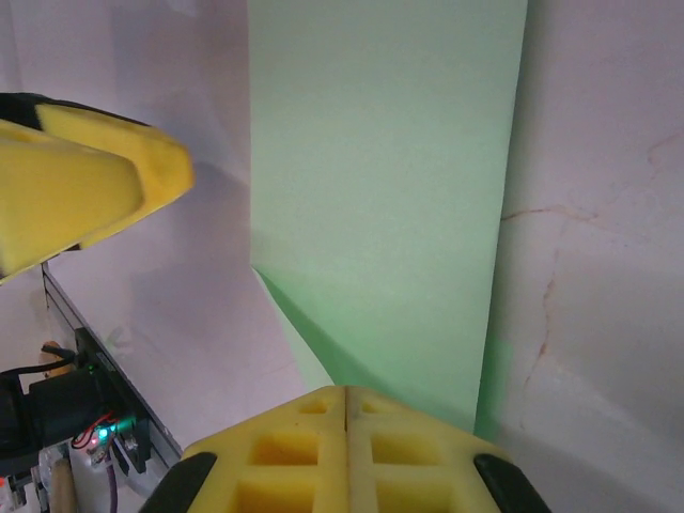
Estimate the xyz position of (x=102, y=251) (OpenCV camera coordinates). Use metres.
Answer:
(-0.219, -0.005, 0.383)

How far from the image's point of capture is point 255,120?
176mm

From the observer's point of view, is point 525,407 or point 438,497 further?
point 525,407

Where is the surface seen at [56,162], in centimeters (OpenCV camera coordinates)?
(-7.4, -2.4, 10.8)

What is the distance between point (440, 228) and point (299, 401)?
0.211 ft

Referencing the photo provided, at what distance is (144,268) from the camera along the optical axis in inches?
12.09

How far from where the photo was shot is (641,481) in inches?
3.69

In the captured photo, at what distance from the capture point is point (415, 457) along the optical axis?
0.072 meters

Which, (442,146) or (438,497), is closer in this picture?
(438,497)

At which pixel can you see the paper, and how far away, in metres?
(385, 182), 0.132 metres

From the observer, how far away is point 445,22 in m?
0.109

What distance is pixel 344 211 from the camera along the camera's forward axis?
147 mm

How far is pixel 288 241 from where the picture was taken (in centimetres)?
17.3

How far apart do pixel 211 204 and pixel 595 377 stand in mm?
184

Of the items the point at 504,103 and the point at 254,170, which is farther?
the point at 254,170

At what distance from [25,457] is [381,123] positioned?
1.390 feet

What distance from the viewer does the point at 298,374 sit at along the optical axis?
0.608 ft

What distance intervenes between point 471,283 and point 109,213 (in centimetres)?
10.4
